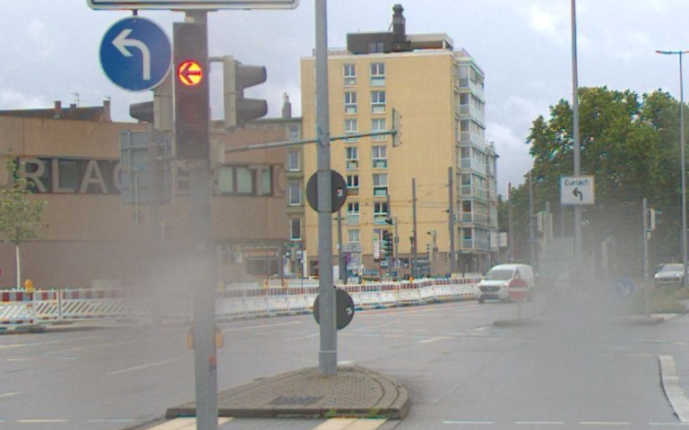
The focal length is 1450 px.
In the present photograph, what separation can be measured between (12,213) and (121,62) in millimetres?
41063

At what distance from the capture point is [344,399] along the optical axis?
1601 centimetres

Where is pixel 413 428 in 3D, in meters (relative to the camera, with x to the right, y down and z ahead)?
(0.67, 1.98, 14.10)

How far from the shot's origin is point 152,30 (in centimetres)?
1229

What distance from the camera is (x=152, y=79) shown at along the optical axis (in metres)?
12.3

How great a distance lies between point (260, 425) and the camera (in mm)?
14470

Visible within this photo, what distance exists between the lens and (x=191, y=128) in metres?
63.8

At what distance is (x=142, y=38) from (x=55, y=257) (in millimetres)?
49158

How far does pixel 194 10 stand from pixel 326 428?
165 inches

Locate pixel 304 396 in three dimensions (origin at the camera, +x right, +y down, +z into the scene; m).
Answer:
(-0.46, 1.97, 16.64)

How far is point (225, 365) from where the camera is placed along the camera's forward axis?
23.7m

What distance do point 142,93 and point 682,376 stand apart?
1084cm

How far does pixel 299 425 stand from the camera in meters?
14.5

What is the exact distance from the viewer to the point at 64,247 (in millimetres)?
60604

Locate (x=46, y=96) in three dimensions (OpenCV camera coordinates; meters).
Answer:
(-2.37, -0.91, 12.19)

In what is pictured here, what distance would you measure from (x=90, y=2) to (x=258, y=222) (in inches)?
2095

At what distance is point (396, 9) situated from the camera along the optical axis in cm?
1233
